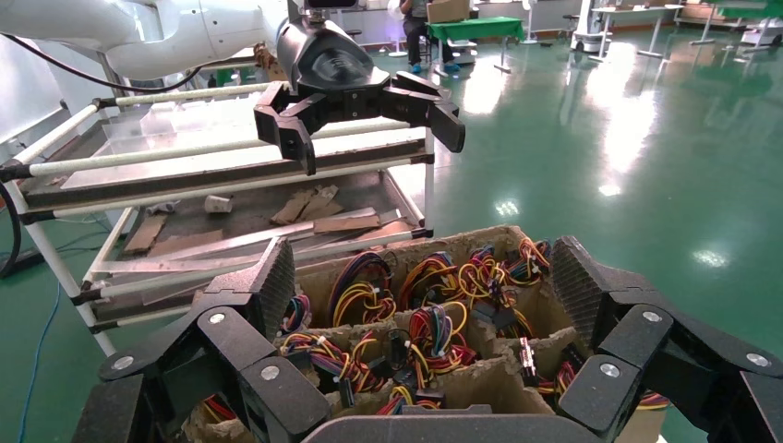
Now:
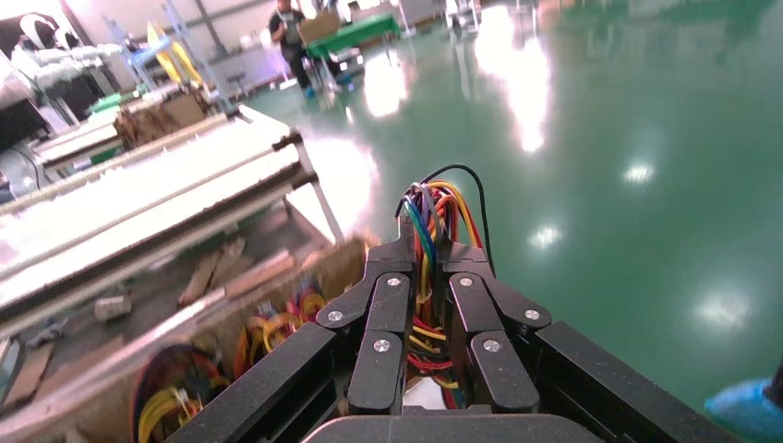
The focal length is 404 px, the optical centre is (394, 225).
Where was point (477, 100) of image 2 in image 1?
[573, 130]
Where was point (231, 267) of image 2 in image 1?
[321, 207]
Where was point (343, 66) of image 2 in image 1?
[455, 55]
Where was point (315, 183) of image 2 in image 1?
[429, 164]
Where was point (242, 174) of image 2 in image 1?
[373, 136]
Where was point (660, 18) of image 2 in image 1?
out of view
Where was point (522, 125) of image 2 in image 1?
[611, 170]
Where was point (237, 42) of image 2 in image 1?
[365, 0]
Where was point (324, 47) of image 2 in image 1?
[445, 31]
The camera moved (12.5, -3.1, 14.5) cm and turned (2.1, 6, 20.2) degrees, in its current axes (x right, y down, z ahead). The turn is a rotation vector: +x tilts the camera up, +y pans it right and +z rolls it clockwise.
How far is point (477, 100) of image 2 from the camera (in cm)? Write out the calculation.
Same point in image 1: (573, 130)
Lens distortion: small
Without the rotation = (573, 130) rotated by (-2.1, -6, -20.2) degrees = (485, 102)
Shift in x = 485 − 477 = 8 px, too small to triangulate
Depth ≈ 338.6 cm
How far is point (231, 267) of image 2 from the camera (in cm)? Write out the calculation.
Same point in image 1: (321, 207)
Lens distortion: small
Without the rotation = (321, 207) rotated by (-2.1, -6, -20.2) degrees = (278, 256)
Shift in x = 278 − 231 = 47 px
Pixels from centre = 278 − 394 = -116 px
Depth = (focal length × move right − pixels from centre × move ahead) ÷ shift = (404 × 12.5 − (-116) × 14.5) ÷ 47 = (5050 − (-1682)) ÷ 47 = 6732 ÷ 47 = 143.2 cm
